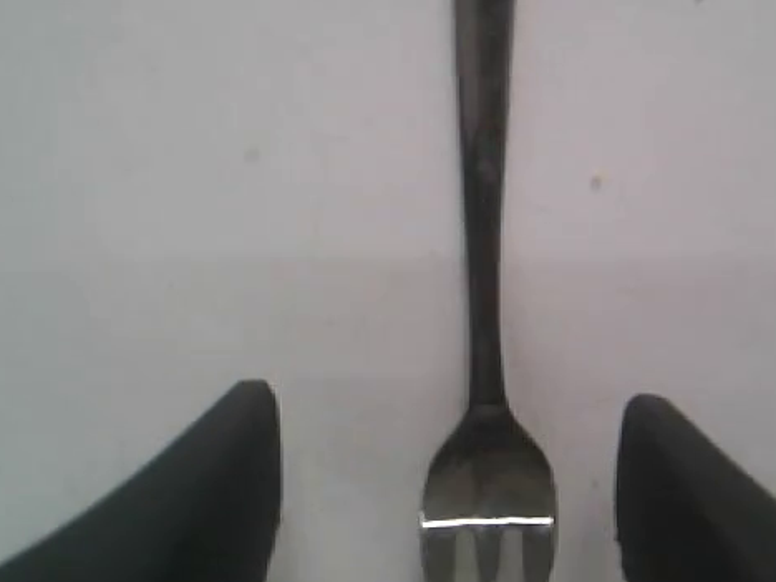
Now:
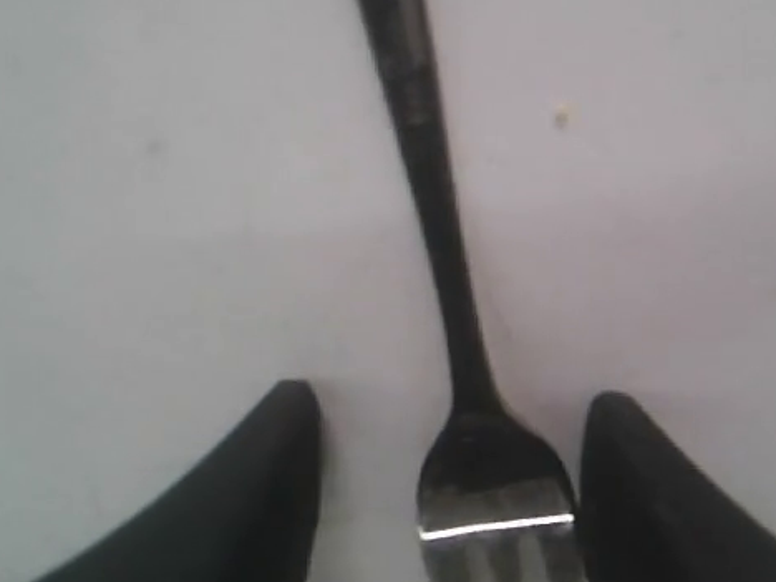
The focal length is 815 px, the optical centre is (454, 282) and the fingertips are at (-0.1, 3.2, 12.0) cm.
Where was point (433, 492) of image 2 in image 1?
[438, 485]
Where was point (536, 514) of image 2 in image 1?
[523, 514]
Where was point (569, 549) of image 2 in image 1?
[545, 548]
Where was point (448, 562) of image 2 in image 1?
[438, 551]
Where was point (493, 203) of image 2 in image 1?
[527, 247]
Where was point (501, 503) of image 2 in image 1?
[495, 501]
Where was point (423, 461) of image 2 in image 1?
[433, 457]
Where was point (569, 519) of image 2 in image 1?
[549, 522]
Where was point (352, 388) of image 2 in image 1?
[373, 392]
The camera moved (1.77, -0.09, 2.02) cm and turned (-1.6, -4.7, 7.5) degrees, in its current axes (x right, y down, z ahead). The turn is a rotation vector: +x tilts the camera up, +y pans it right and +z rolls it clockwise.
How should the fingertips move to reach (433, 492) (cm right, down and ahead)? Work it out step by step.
Same point in image 1: (438, 485)
Lens distortion: small
Without the rotation = (438, 485) rotated by (1.6, 4.7, -7.5) degrees = (530, 458)
Parallax in x = 530 - 433 = 97 px
Pixels from centre = 530 - 454 = 76 px
Depth = (focal length × move right - pixels from centre × move ahead) / parallax = (815 × 1.77 - 76 × 2.02) / 97 = (1442.55 - 153.52) / 97 = 1289.03 / 97 = 13.3 cm
Right of the camera = (x - centre x) × depth / focal length = (433 - 454) × 13.3 / 815 = -0.3 cm
Down from the camera = (y - centre y) × depth / focal length = (492 - 282) × 13.3 / 815 = 3.4 cm
From the fingertips = (right, down, depth) - fingertips = (-0.3, 3.4, 13.3) - (-0.1, 3.2, 12.0) = (-0.2, 0.2, 1.3) cm
If I closed now, would that point be between the fingertips? maybe
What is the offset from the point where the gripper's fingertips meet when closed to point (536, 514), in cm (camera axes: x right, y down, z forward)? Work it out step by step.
Same point in image 1: (523, 514)
Lens distortion: small
Without the rotation = (523, 514) rotated by (1.6, 4.7, -7.5) degrees = (619, 477)
Parallax in x = 619 - 536 = 83 px
Pixels from centre = 619 - 454 = 165 px
Depth = (focal length × move right - pixels from centre × move ahead) / parallax = (815 × 1.77 - 165 × 2.02) / 83 = (1442.55 - 333.3) / 83 = 1109.25 / 83 = 13.4 cm
Right of the camera = (x - centre x) × depth / focal length = (536 - 454) × 13.4 / 815 = 1.3 cm
Down from the camera = (y - centre y) × depth / focal length = (514 - 282) × 13.4 / 815 = 3.8 cm
From the fingertips = (right, down, depth) - fingertips = (1.3, 3.8, 13.4) - (-0.1, 3.2, 12.0) = (1.4, 0.6, 1.4) cm
If I closed now, would that point be between the fingertips? maybe
